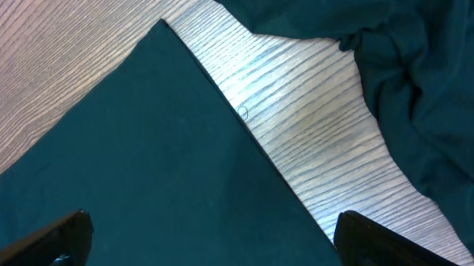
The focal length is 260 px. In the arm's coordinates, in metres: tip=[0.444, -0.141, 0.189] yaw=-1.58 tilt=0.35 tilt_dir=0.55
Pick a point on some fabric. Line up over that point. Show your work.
Fabric: pixel (403, 23)
Spot straight below the gripper: (247, 137)
Error right in the image: about 0.130 m
Error up in the image: about 0.106 m
Image right, in the arm's axes = (cos(yaw), sin(yaw)) = (cos(-1.58), sin(-1.58)) = (-0.009, -1.000)
Image up, in the arm's axes = (-sin(yaw), cos(yaw)) = (1.000, -0.009)
Move = error right * image right + error up * image up = 0.130 * (-0.009, -1.000) + 0.106 * (1.000, -0.009) = (0.105, -0.131) m
New position = tip + move = (0.444, -0.141) + (0.105, -0.131) = (0.549, -0.272) m
Distance to move = sqrt(0.105^2 + (-0.131)^2) = 0.168 m
Lined up already (within 0.02 m)? 0.168 >= 0.02, so no
